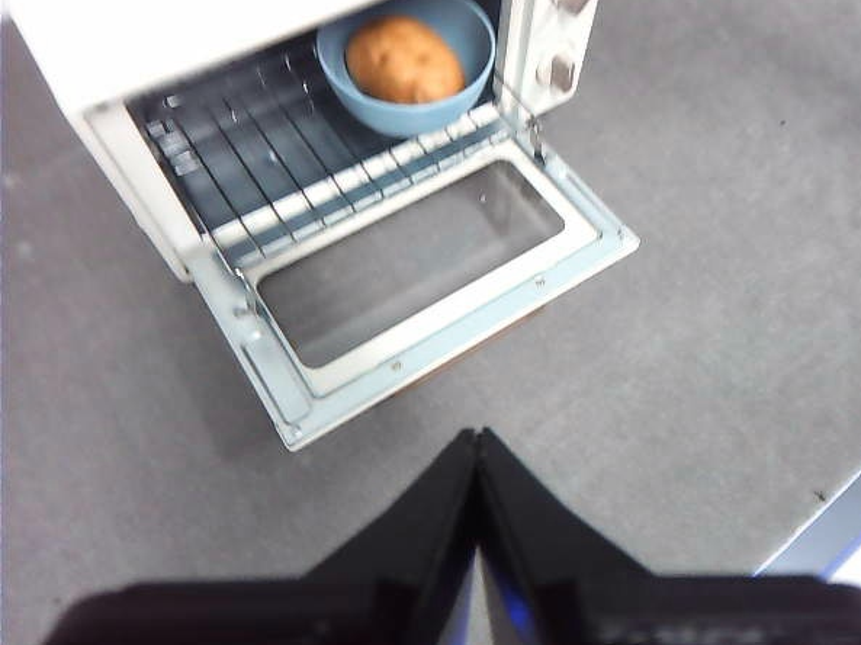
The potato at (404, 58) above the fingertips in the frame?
Yes.
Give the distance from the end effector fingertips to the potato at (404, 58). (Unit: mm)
About 400mm from the potato at (404, 58).
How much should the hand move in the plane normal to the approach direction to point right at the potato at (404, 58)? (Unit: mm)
Go 51mm to the left and 79mm up.
